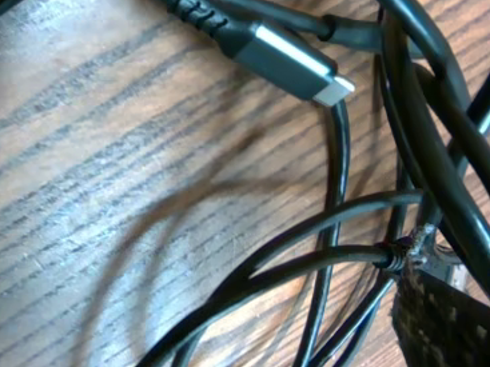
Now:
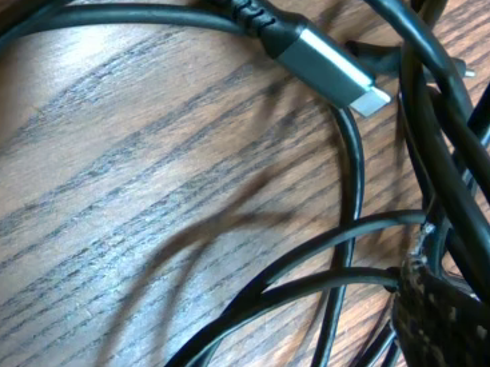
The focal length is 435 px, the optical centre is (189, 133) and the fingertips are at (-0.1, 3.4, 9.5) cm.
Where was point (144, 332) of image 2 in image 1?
[124, 309]
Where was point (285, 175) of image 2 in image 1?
[264, 138]
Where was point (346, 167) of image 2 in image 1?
[328, 130]
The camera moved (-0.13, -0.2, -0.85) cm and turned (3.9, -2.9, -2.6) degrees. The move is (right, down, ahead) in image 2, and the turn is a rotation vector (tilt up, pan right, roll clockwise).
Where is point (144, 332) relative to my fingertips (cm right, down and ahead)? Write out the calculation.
Same point in image 1: (124, 309)
Lens distortion: small
With the camera's turn undone = (124, 309) rotated by (-3.9, 2.9, 2.6) degrees = (136, 340)
Disparity in x = 136 − 144 = -8 px, too small to triangulate
Depth ≈ 12.1 cm
Right of the camera = (x − centre x) × depth ÷ focal length = (144 − 189) × 12.1 ÷ 435 = -1.3 cm
Down from the camera = (y − centre y) × depth ÷ focal length = (332 − 133) × 12.1 ÷ 435 = 5.5 cm
Offset = (right, down, depth) − fingertips = (-1.3, 5.5, 12.1) − (-0.1, 3.4, 9.5) = (-1.2, 2.1, 2.6) cm
Would closing now pinch that exact spot? no
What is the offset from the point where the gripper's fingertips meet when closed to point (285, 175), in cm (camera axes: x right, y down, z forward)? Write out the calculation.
Same point in image 1: (264, 138)
Lens distortion: small
With the camera's turn undone = (264, 138) rotated by (-3.9, 2.9, 2.6) degrees = (286, 172)
Disparity in y = 172 − 175 = -3 px, too small to triangulate
Depth ≈ 12.4 cm
Right of the camera = (x − centre x) × depth ÷ focal length = (285 − 189) × 12.4 ÷ 435 = 2.7 cm
Down from the camera = (y − centre y) × depth ÷ focal length = (175 − 133) × 12.4 ÷ 435 = 1.2 cm
Offset = (right, down, depth) − fingertips = (2.7, 1.2, 12.4) − (-0.1, 3.4, 9.5) = (2.8, -2.2, 2.9) cm
Would closing now pinch that exact spot? no
